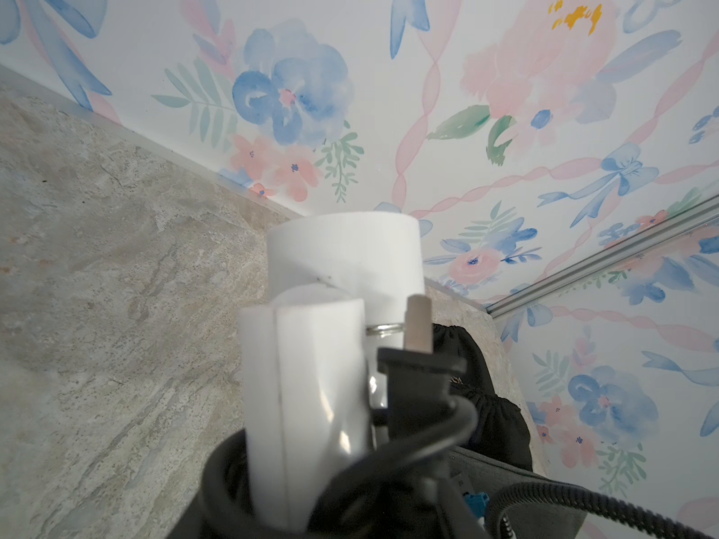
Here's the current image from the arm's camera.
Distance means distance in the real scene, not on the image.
Pixel (111,284) and pixel (531,31) sit about 54.0 centimeters from each other.
The camera sees pixel (459,166) at a depth of 53.2 centimeters.
Weighing pixel (360,113) against pixel (111,284) for camera distance, the nearer is pixel (111,284).
From the viewpoint of this photo, pixel (214,116) is 38.3 centimeters away.
Pixel (531,31) is at a depth of 39.6 centimeters.
The depth of pixel (485,176) is 55.9 centimeters.
